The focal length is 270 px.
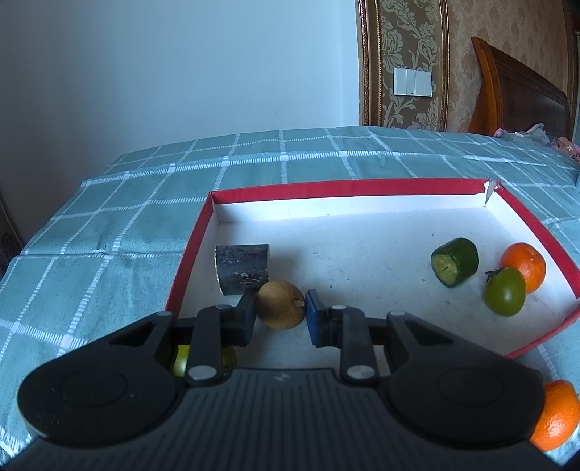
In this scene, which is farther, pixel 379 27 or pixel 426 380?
pixel 379 27

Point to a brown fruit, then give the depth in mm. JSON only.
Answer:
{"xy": [281, 304], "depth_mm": 140}

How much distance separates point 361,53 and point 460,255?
69.0 cm

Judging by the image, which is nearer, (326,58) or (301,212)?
(301,212)

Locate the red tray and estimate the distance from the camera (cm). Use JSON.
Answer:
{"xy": [189, 261], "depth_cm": 18.0}

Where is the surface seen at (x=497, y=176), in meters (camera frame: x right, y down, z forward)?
(0.354, -0.087, 0.335)

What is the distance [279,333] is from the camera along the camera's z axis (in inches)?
6.22

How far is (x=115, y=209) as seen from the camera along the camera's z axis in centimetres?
31.5

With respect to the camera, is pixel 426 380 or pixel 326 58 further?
pixel 326 58

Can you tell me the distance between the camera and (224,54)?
0.60 metres

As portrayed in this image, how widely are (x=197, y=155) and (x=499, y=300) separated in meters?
0.47

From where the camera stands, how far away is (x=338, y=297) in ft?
0.58

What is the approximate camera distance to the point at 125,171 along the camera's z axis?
0.41 metres

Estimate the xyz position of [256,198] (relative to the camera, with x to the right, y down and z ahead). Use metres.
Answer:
(-0.024, -0.028, 0.251)

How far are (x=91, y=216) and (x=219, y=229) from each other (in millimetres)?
214

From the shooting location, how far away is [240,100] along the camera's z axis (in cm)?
68.9

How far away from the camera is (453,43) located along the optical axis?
2.332 ft

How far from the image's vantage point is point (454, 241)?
0.17 metres

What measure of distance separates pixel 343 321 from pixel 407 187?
0.20 meters
